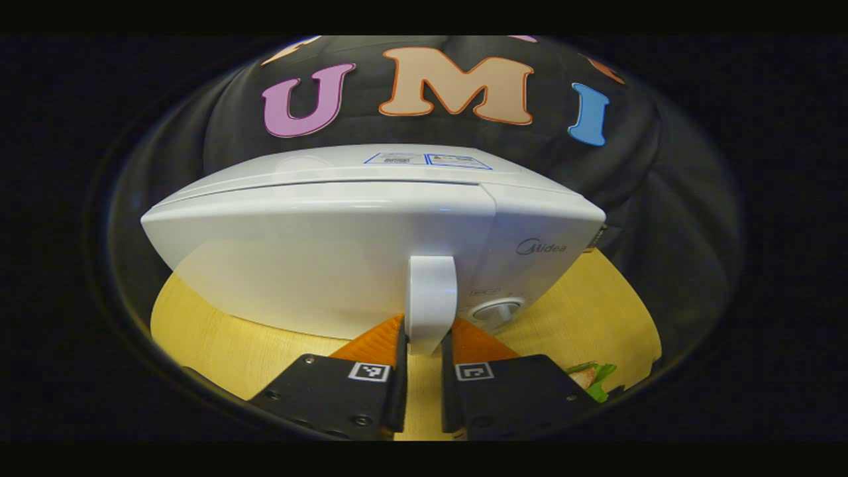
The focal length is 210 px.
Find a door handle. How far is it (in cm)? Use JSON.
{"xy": [430, 301], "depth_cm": 10.0}
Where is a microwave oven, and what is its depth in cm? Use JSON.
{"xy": [344, 258], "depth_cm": 11.5}
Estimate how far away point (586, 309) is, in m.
0.296
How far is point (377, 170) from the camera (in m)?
0.128
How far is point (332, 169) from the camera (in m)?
0.133
